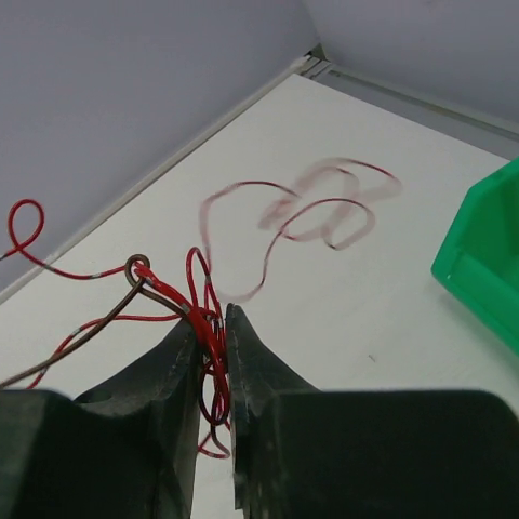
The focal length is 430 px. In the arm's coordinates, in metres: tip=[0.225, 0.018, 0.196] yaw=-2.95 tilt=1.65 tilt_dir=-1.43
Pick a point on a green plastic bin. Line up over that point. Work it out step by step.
Green plastic bin: pixel (505, 256)
Going straight down, the gripper lands at: (379, 476)
Gap right in the picture ≈ 0.121 m
Gap up in the picture ≈ 0.113 m
Picture right, in the arm's axes = (cos(yaw), sin(yaw)) = (cos(-2.95), sin(-2.95)) = (-0.982, -0.190)
Picture up, in the arm's axes = (-sin(yaw), cos(yaw)) = (0.190, -0.982)
Move = gap right × picture right + gap up × picture up = 0.121 × (-0.982, -0.190) + 0.113 × (0.190, -0.982) = (-0.097, -0.134) m
Target = tip + move = (0.225, 0.018) + (-0.097, -0.134) = (0.128, -0.116) m
Distance to move = √((-0.097)² + (-0.134)²) = 0.165 m
Already lined up (within 0.02 m)? 0.165 ≥ 0.02, so no
